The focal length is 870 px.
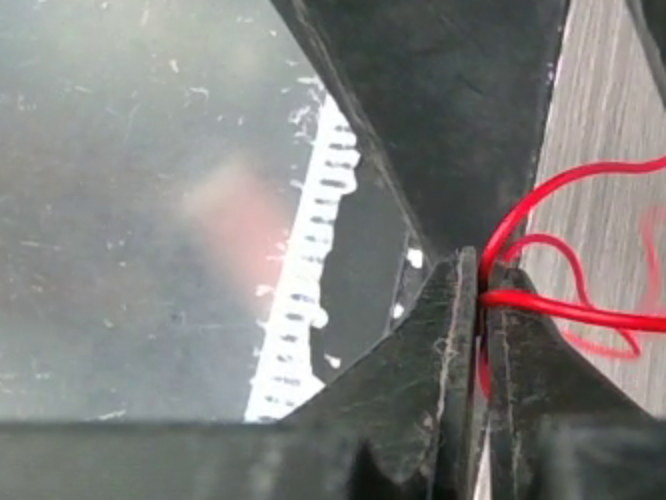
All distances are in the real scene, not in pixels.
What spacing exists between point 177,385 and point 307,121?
0.534 feet

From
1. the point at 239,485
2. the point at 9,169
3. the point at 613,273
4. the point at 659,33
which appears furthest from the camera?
the point at 9,169

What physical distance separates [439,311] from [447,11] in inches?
2.82

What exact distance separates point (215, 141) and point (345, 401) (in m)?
0.449

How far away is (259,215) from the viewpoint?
50.7 centimetres

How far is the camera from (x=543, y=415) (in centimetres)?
8.2

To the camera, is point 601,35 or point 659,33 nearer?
point 659,33

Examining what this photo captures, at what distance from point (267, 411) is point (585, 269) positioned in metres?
0.185

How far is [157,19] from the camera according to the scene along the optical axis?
1.830 feet

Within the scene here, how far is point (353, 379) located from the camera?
0.096m

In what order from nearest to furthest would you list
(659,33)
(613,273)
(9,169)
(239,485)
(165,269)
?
1. (239,485)
2. (659,33)
3. (613,273)
4. (165,269)
5. (9,169)

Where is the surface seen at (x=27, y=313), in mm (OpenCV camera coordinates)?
(-173, 35, 547)

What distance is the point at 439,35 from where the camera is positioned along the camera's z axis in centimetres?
16.4

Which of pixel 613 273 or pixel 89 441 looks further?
pixel 613 273

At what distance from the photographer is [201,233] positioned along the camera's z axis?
518 millimetres

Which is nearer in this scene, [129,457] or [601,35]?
[129,457]

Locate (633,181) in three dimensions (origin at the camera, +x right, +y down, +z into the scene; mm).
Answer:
(158, -36, 437)

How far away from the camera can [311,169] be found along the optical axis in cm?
50.1

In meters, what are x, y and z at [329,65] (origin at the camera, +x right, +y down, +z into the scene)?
(0.000, -0.034, 0.159)

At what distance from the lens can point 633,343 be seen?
42.0 cm

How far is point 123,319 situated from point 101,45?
0.175m

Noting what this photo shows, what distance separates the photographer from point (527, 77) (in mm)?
170
